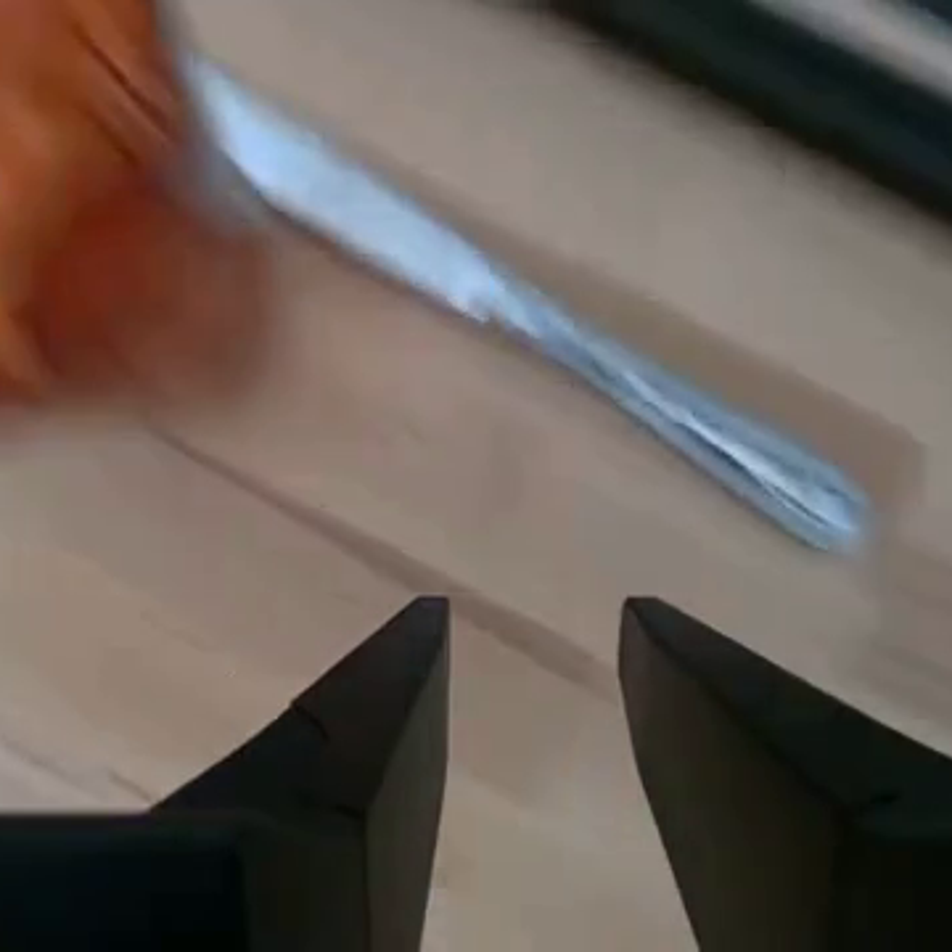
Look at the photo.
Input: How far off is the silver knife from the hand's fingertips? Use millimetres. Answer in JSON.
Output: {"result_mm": 133}
